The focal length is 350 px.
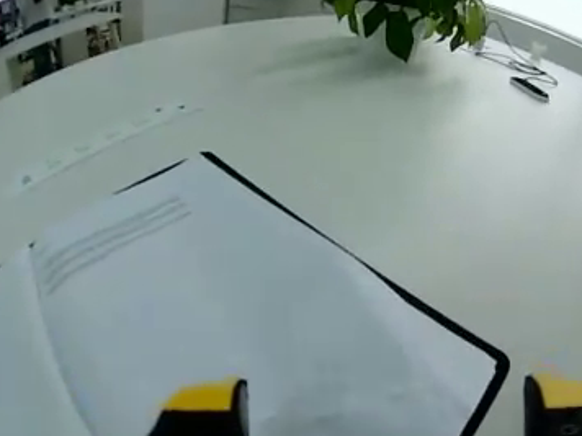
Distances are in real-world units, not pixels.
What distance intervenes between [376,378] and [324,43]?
0.800 meters

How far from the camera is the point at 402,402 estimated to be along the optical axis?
0.138m

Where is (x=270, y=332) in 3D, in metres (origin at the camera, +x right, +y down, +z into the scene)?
(-0.013, 0.061, 0.179)

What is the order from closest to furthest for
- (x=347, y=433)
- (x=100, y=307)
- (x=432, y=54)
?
1. (x=347, y=433)
2. (x=100, y=307)
3. (x=432, y=54)

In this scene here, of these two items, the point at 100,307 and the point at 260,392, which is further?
the point at 100,307

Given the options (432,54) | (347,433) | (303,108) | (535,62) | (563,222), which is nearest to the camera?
(347,433)

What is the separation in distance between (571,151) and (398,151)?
31.6 cm

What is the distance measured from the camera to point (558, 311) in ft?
0.611

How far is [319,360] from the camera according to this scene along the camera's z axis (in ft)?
0.536

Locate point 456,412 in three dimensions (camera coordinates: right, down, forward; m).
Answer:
(0.072, 0.092, 0.128)

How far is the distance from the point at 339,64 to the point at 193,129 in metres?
0.357

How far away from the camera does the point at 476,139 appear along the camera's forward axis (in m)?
0.390

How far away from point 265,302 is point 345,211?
0.370 ft

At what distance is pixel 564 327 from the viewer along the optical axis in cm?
17.4

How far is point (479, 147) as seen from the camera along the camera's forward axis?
1.221ft

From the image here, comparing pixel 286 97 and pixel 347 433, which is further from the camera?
pixel 286 97

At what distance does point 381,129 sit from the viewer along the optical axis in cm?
39.0

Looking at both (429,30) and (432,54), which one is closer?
(429,30)

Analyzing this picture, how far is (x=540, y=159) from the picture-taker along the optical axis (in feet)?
1.193

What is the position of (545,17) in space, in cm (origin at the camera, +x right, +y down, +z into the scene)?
(145.2, -129.2, 141.9)

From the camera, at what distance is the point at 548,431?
5.3cm

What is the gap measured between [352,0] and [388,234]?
0.516 metres

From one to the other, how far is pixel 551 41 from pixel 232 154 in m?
2.159
